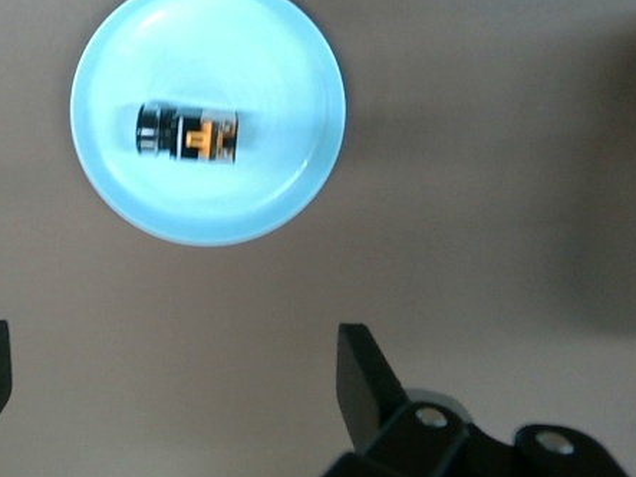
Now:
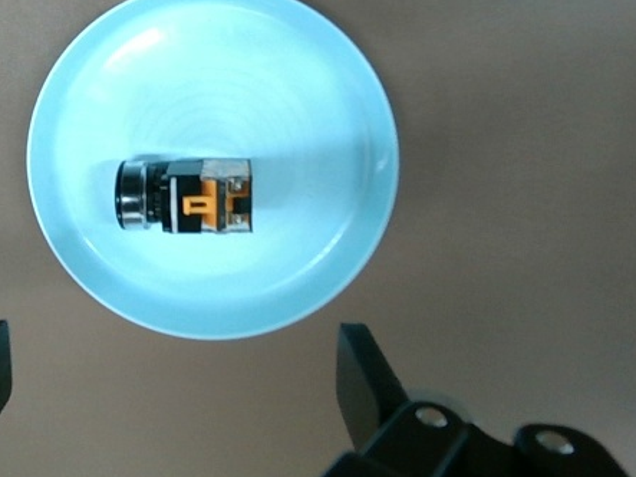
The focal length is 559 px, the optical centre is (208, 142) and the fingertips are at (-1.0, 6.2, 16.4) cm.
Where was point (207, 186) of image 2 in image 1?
[205, 126]
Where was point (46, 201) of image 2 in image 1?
[82, 130]
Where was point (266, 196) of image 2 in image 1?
[246, 139]
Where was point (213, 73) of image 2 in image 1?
[215, 44]
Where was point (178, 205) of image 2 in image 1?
[182, 138]
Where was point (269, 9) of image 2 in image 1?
[261, 0]
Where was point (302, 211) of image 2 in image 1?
[272, 152]
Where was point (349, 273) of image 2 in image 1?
[302, 201]
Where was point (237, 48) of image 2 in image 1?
[235, 27]
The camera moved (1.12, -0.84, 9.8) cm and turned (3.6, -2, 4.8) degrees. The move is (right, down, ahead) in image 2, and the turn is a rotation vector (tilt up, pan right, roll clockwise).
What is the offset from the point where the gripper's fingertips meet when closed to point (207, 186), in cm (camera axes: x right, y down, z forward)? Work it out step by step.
Match in image 1: (205, 126)
Lens distortion: small
Without the rotation = (205, 126) rotated by (-3.6, 2, -4.8) degrees = (225, 161)
Disparity in y = 161 − 186 = -25 px
Pixels from centre = 161 − 142 = 19 px
Depth = (focal length × move down − pixels from centre × move ahead) / disparity = (559 × (-0.84) − 19 × 9.8) / (-25) = (-469.56 − 186.2) / (-25) = -655.76 / (-25) = 26.2 cm
Right of the camera = (x − centre x) × depth / focal length = (207 − 208) × 26.2 / 559 = 0.0 cm
Down from the camera = (y − centre y) × depth / focal length = (186 − 142) × 26.2 / 559 = 2.1 cm
Offset = (right, down, depth) − fingertips = (0.0, 2.1, 26.2) − (-1.0, 6.2, 16.4) = (1.0, -4.1, 9.8) cm
Is that point where the fingertips would close? no
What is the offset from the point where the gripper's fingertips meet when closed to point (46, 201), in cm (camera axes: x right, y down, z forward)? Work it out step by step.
Match in image 1: (82, 130)
Lens distortion: small
Without the rotation = (82, 130) rotated by (-3.6, 2, -4.8) degrees = (103, 175)
Disparity in x = 103 − 46 = 57 px
Pixels from centre = 103 − 208 = -105 px
Depth = (focal length × move right − pixels from centre × move ahead) / disparity = (559 × 1.12 − (-105) × 9.8) / 57 = (626.08 − (-1029)) / 57 = 1655.08 / 57 = 29.0 cm
Right of the camera = (x − centre x) × depth / focal length = (46 − 208) × 29.0 / 559 = -8.4 cm
Down from the camera = (y − centre y) × depth / focal length = (201 − 142) × 29.0 / 559 = 3.1 cm
Offset = (right, down, depth) − fingertips = (-8.4, 3.1, 29.0) − (-1.0, 6.2, 16.4) = (-7.4, -3.1, 12.6) cm
Is that point where the fingertips would close? no
